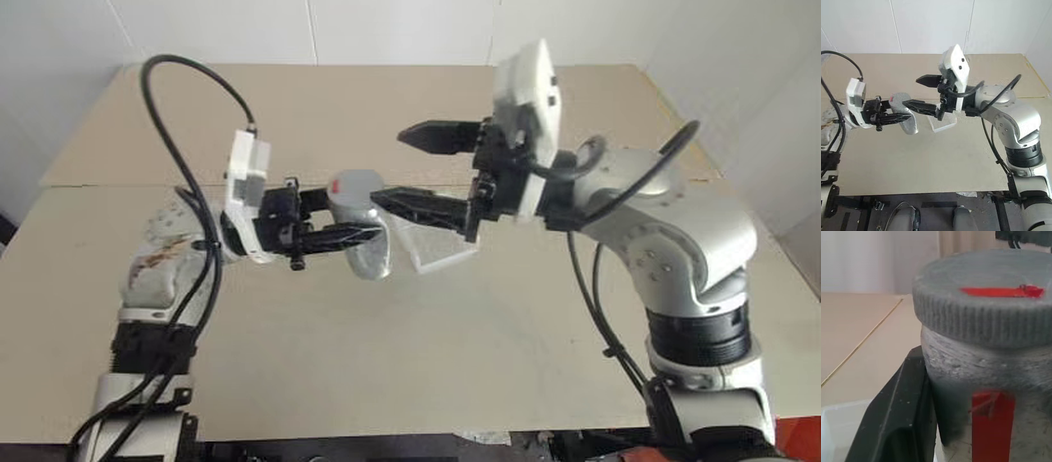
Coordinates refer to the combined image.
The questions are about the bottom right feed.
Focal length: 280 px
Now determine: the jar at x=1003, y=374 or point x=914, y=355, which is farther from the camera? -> Point x=914, y=355 is farther.
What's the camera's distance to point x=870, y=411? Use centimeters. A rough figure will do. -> It's about 7 cm away.
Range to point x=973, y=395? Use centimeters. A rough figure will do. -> Roughly 6 cm.
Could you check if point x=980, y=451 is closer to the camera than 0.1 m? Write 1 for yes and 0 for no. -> 1
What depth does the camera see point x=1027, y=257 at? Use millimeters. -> 78 mm.
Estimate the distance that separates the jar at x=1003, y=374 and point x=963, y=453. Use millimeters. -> Roughly 29 mm.
